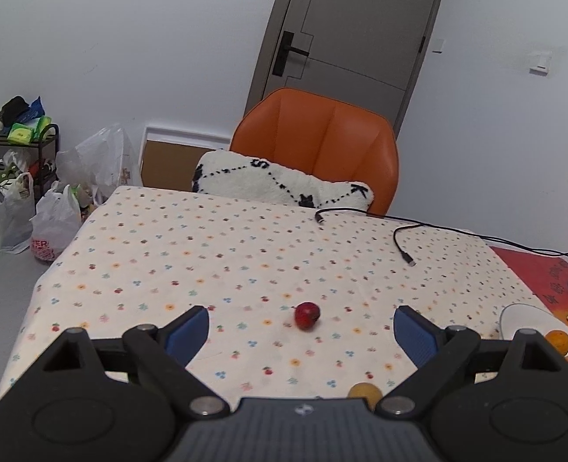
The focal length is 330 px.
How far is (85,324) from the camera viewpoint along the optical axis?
0.731ft

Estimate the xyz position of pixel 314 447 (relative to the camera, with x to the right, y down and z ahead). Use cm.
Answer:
(0.5, 3.8, 4.8)

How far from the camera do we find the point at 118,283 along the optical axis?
0.277m

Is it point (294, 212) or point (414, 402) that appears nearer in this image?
point (414, 402)

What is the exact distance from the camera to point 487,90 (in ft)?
3.668

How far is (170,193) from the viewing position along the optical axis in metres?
0.464

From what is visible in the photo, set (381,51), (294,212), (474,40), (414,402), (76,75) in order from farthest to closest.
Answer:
(381,51)
(76,75)
(474,40)
(294,212)
(414,402)

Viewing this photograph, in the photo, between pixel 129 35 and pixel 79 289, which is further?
pixel 129 35

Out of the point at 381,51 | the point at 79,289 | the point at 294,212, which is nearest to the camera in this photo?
the point at 79,289

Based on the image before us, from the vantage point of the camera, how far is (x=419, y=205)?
5.064 ft

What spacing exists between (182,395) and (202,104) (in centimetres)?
165.0

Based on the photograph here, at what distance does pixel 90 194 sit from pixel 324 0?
1484 mm

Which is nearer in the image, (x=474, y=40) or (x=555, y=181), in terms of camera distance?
(x=555, y=181)

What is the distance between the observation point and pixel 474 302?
0.396 metres

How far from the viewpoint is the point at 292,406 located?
6.0 cm

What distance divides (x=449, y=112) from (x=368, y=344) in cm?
146.0

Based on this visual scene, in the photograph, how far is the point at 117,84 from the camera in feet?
4.473

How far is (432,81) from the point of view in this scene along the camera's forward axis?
4.862 ft

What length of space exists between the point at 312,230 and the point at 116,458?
1.434ft

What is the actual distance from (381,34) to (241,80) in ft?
2.604

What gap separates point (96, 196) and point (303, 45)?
124.7 cm

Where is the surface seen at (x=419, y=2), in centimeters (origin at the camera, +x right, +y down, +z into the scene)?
(74.2, -129.3, 138.5)

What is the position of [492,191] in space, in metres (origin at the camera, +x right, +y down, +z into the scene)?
(0.825, -0.159, 1.098)
